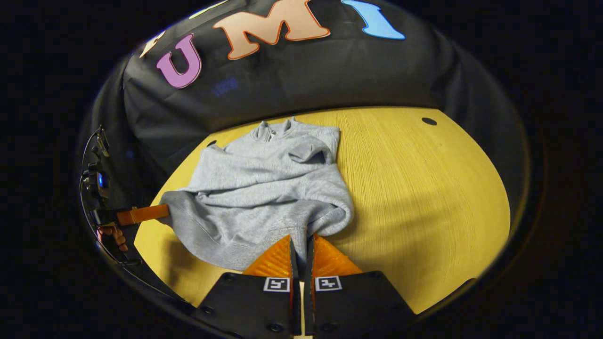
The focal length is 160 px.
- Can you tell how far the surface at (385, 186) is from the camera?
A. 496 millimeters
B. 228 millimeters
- B
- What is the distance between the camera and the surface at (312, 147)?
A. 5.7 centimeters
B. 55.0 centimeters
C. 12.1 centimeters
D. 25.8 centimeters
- D
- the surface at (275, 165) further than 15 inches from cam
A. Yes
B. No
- B
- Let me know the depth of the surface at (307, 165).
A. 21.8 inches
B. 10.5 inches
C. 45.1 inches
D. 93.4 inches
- B
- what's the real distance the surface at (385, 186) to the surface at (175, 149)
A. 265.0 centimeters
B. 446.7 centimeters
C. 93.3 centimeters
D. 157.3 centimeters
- C
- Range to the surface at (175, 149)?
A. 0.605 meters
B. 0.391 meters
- A
